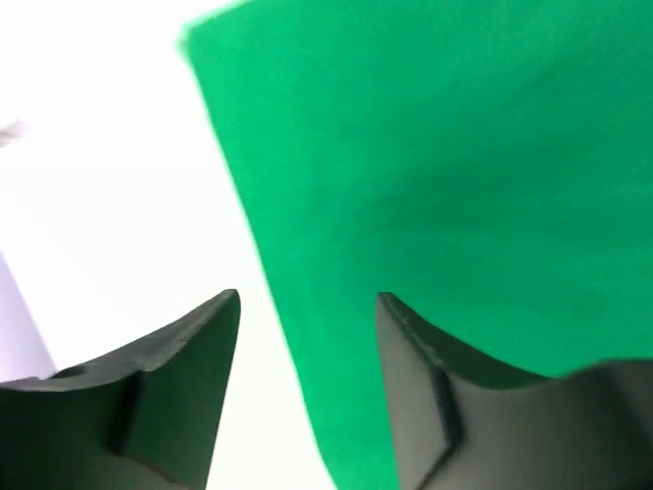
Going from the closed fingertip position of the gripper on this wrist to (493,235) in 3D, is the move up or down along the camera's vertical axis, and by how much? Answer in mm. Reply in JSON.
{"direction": "up", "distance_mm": 27}

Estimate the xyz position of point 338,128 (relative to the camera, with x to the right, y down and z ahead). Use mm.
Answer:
(10, -81, 263)

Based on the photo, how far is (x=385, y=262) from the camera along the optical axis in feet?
0.889

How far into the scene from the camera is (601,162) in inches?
8.57

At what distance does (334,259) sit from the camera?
0.283m

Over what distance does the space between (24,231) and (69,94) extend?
0.141m

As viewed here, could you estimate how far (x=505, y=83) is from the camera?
8.84 inches

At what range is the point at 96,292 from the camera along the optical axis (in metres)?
0.360

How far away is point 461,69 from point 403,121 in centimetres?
4.3

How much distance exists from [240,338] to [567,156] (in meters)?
0.259

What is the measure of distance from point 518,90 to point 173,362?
0.229 m

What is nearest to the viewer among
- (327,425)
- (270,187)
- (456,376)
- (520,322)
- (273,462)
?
(456,376)

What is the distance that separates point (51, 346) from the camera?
39.9 centimetres

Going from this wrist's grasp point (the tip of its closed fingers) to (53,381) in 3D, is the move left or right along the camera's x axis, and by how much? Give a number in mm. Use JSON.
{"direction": "left", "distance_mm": 40}

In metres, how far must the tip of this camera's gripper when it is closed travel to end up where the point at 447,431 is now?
0.082

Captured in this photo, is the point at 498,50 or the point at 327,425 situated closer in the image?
the point at 498,50

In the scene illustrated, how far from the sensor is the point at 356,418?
0.304 metres

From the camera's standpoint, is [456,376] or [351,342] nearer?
[456,376]

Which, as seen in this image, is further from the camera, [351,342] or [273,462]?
[273,462]

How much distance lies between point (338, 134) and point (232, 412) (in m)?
0.246

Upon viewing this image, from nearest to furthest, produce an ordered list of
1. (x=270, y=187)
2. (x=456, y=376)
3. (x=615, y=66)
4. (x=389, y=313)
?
1. (x=456, y=376)
2. (x=389, y=313)
3. (x=615, y=66)
4. (x=270, y=187)

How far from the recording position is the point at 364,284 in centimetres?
27.9

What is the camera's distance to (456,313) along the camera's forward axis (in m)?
0.264

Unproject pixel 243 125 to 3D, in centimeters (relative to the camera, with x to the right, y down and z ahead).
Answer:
(-5.7, -9.0, 28.4)

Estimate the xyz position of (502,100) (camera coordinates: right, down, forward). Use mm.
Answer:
(103, -87, 227)

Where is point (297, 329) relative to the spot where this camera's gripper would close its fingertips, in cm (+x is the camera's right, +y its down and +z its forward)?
(-1.4, 4.2, 15.5)

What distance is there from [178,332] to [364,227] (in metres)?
0.186
